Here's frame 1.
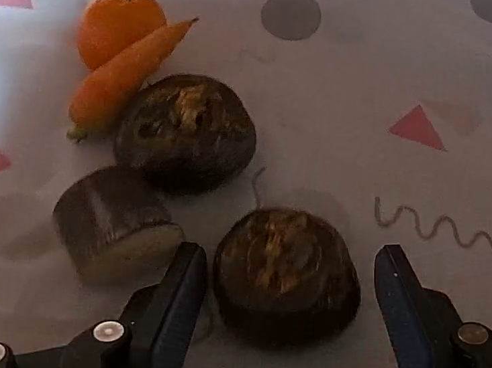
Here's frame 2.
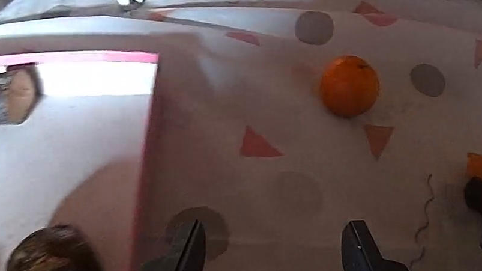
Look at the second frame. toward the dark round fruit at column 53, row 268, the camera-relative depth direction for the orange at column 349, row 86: closer
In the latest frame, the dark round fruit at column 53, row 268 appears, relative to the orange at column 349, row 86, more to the left.
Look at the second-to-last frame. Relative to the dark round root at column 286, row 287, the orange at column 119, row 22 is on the left in the image.
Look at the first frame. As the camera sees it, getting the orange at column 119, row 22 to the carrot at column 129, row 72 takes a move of 0.9 centimetres to the right, 2.2 centimetres down and 0.8 centimetres back.
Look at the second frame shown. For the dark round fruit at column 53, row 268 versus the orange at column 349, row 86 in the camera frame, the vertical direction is down.
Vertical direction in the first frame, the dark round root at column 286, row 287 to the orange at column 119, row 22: up.
